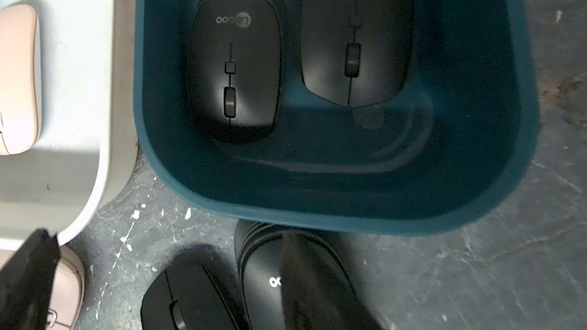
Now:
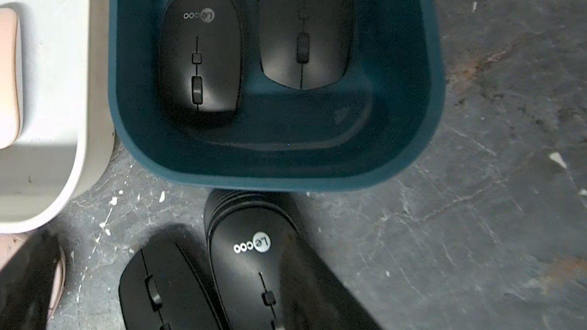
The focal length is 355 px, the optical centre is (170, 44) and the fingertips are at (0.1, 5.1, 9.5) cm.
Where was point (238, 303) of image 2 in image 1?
out of view
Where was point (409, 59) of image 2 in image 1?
[482, 78]
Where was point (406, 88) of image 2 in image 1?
[479, 114]
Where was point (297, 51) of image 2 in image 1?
[345, 64]
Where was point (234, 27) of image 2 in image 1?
[273, 34]
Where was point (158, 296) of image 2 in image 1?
[184, 324]
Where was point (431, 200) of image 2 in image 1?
[499, 239]
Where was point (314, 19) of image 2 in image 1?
[367, 28]
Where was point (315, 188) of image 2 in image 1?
[366, 229]
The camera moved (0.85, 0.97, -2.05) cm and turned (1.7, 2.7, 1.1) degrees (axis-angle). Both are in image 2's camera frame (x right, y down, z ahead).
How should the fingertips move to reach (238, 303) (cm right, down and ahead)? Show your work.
In image 1: out of view, so can't triangulate
Depth ≈ 19.8 cm
Right of the camera ≈ 3.8 cm
Down from the camera ≈ 13.5 cm
From the fingertips = (right, down, depth) - fingertips = (3.8, 13.5, 19.8) - (0.1, 5.1, 9.5) = (3.7, 8.4, 10.3) cm
Between the fingers? no
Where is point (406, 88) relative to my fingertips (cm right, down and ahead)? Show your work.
In image 1: (479, 114)
Lens distortion: small
Corrected for the turn = (479, 114) rotated by (-1.7, -2.7, -1.1) degrees = (454, 116)
Disparity in x = 454 - 406 = 48 px
Pixels from centre = 454 - 170 = 284 px
Depth = (focal length × move right - pixels from centre × move ahead) / disparity = (355 × 0.85 - 284 × (-2.05)) / 48 = (301.75 - (-582.2)) / 48 = 883.95 / 48 = 18.4 cm
Right of the camera ≈ 12.3 cm
Down from the camera ≈ 2.1 cm
From the fingertips = (right, down, depth) - fingertips = (12.3, 2.1, 18.4) - (0.1, 5.1, 9.5) = (12.2, -3.0, 8.9) cm
Between the fingers? no
